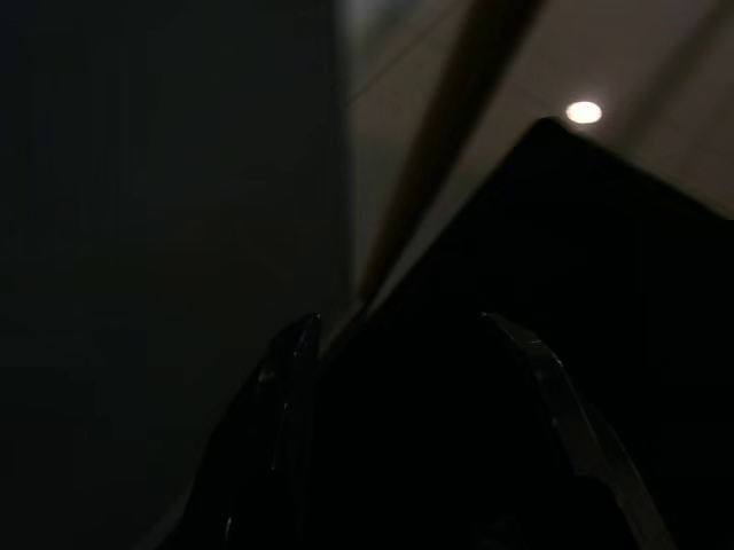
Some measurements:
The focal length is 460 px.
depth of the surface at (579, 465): 6.9 cm
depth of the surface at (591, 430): 7.4 cm
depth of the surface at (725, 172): 82.1 cm
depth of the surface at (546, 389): 8.0 cm
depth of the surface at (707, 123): 84.8 cm
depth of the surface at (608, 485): 6.6 cm
